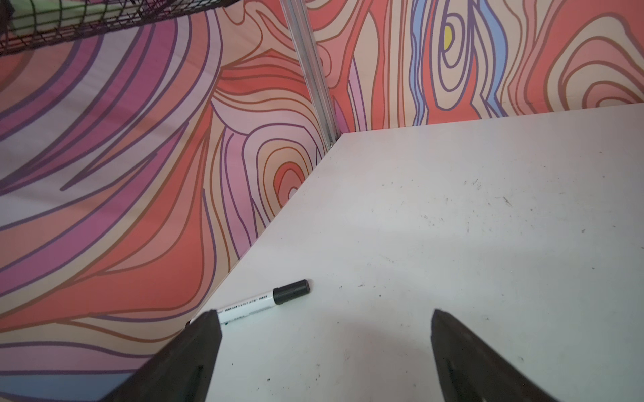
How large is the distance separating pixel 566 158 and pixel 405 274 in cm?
24.4

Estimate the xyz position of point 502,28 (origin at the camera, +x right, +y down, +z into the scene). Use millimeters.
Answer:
(278, -246, 348)

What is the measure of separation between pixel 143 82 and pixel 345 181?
0.985 feet

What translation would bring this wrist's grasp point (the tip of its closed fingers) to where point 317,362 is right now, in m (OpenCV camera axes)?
(-0.005, 0.082, 0.097)

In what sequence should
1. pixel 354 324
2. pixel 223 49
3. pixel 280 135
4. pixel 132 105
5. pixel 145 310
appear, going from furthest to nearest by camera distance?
pixel 280 135 > pixel 223 49 > pixel 145 310 > pixel 132 105 > pixel 354 324

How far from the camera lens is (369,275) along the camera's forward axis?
0.24 metres

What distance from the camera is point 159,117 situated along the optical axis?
0.29 m

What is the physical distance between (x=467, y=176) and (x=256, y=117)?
0.35 metres

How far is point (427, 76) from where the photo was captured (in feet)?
1.42

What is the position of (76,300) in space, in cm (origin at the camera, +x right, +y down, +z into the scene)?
(-25.6, 10.0, 23.3)

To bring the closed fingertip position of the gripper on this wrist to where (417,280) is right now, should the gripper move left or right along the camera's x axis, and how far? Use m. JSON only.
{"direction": "right", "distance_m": 0.090}

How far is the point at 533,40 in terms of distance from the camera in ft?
1.12

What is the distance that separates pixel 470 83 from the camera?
406mm

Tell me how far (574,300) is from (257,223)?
409mm

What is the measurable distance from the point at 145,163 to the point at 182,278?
0.15 m

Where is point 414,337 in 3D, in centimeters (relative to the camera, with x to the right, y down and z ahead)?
(7.3, 10.6, 18.3)

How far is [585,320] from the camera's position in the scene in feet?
0.52

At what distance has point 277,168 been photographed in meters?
0.47

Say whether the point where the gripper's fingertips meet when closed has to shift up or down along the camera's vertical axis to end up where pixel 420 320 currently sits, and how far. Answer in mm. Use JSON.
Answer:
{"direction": "down", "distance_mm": 47}

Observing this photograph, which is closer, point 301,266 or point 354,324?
point 354,324

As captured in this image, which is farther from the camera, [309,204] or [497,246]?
[309,204]

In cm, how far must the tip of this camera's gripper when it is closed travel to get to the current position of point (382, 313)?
13.1

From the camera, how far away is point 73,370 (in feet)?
0.77

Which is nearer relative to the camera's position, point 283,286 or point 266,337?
point 266,337

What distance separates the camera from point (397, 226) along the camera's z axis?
0.28 m

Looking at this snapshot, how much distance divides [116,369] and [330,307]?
0.27 m

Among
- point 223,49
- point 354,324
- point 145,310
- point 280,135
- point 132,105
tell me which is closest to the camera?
point 354,324
